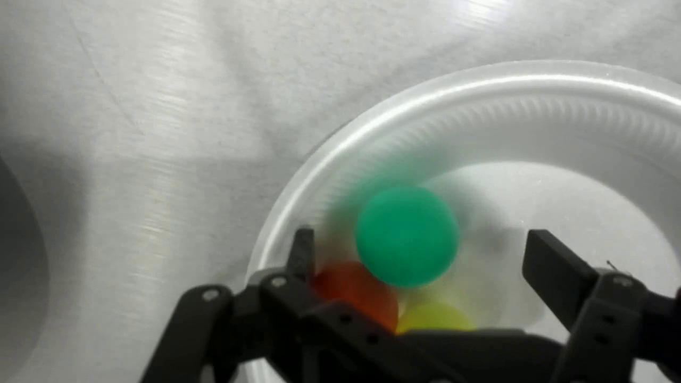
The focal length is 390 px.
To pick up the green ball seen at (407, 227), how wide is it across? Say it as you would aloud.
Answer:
four centimetres
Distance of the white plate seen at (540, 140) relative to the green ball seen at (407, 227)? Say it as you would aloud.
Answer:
six centimetres
